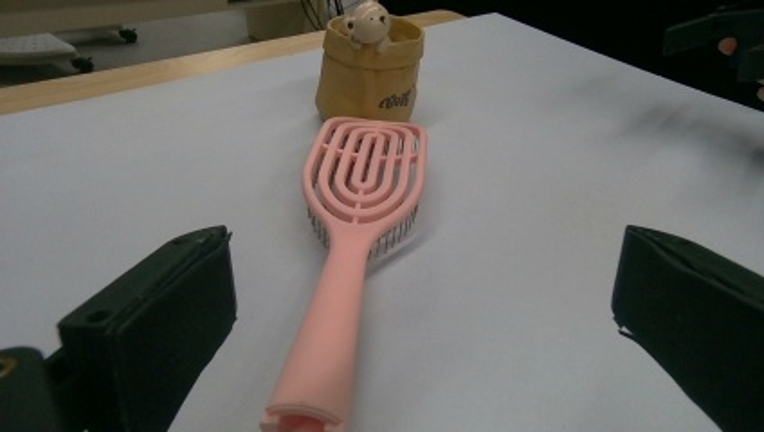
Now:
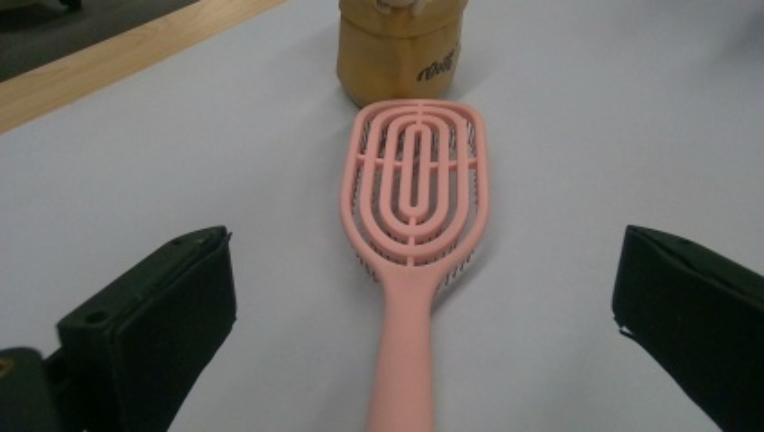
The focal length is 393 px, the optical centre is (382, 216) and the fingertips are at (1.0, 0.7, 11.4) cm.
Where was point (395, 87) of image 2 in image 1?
[360, 109]
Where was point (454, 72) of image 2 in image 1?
[411, 112]
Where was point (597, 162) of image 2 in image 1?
[524, 186]
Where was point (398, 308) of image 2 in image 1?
[339, 253]
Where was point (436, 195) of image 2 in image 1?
[382, 176]
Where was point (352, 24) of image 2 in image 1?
[331, 58]
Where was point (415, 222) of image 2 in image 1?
[362, 192]
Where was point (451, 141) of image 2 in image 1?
[399, 144]
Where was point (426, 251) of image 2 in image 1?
[369, 213]
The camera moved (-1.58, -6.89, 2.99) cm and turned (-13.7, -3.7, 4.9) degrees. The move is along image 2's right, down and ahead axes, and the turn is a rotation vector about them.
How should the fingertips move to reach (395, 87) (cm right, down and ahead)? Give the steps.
In image 1: (360, 109)
Lens distortion: small
With the camera's turn undone = (360, 109) rotated by (13.7, 3.7, -4.9) degrees = (370, 1)
Shift in y = 1 - 87 = -86 px
Pixels from centre = 1 - 216 = -215 px
Depth = (focal length * move down - pixels from centre * move ahead) / shift = (393 * (-6.89) - (-215) * 2.99) / (-86) = (-2707.77 - (-642.85)) / (-86) = -2064.92 / (-86) = 24.0 cm
Right of the camera = (x - centre x) * depth / focal length = (395 - 382) * 24.0 / 393 = 0.8 cm
Down from the camera = (y - centre y) * depth / focal length = (87 - 216) * 24.0 / 393 = -7.9 cm
From the fingertips = (right, down, depth) - fingertips = (0.8, -7.9, 24.0) - (1.0, 0.7, 11.4) = (-0.2, -8.6, 12.6) cm
Between the fingers? no
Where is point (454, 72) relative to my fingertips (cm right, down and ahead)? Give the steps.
In image 1: (411, 112)
Lens distortion: small
With the camera's turn undone = (411, 112) rotated by (13.7, 3.7, -4.9) degrees = (427, -2)
Shift in y = -2 - 72 = -74 px
Pixels from centre = -2 - 216 = -218 px
Depth = (focal length * move down - pixels from centre * move ahead) / shift = (393 * (-6.89) - (-218) * 2.99) / (-74) = (-2707.77 - (-651.82)) / (-74) = -2055.95 / (-74) = 27.8 cm
Right of the camera = (x - centre x) * depth / focal length = (454 - 382) * 27.8 / 393 = 5.1 cm
Down from the camera = (y - centre y) * depth / focal length = (72 - 216) * 27.8 / 393 = -10.2 cm
From the fingertips = (right, down, depth) - fingertips = (5.1, -10.2, 27.8) - (1.0, 0.7, 11.4) = (4.1, -10.9, 16.4) cm
Between the fingers? no
